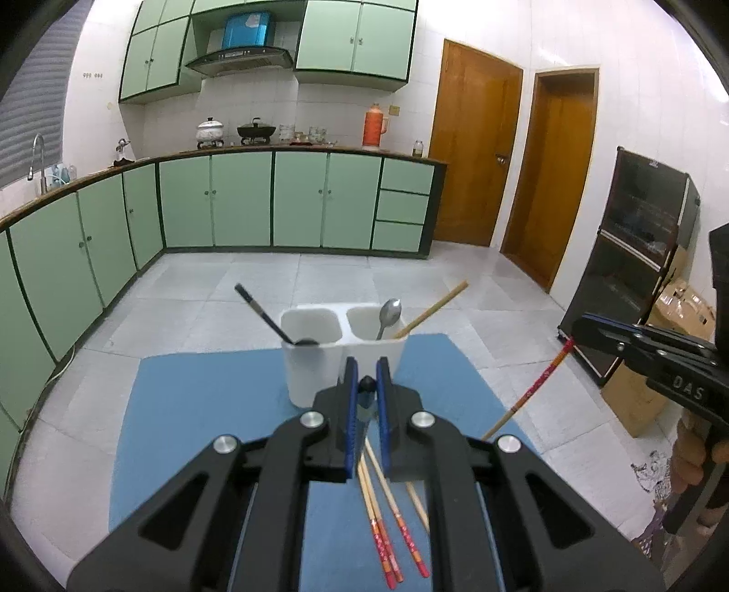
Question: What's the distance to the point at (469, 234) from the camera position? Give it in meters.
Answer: The camera is 2.763m from the point at (469, 234).

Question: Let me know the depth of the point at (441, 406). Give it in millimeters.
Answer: Somewhere near 386mm.

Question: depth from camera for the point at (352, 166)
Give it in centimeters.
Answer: Roughly 174.7cm from the viewpoint.

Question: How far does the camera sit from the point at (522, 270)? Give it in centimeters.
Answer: Roughly 241.1cm.

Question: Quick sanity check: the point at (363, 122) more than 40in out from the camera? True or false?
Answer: true

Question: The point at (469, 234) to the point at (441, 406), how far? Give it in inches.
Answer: 106.6in

